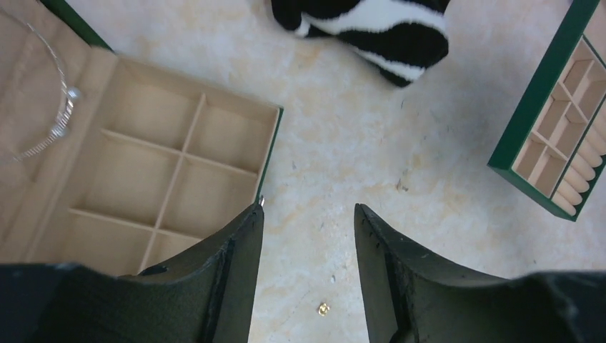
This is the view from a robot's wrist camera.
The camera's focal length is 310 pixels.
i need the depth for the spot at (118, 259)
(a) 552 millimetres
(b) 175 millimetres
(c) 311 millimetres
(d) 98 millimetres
(c)
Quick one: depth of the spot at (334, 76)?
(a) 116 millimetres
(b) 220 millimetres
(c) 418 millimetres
(c)
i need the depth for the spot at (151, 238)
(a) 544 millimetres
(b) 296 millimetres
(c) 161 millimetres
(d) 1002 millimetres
(b)
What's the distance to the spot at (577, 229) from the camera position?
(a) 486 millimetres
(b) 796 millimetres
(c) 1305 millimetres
(a)
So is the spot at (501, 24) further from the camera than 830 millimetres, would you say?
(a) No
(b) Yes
(a)
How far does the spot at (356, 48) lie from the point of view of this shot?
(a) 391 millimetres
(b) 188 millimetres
(a)
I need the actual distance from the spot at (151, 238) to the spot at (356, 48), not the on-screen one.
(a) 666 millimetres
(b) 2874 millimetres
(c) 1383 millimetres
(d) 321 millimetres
(d)
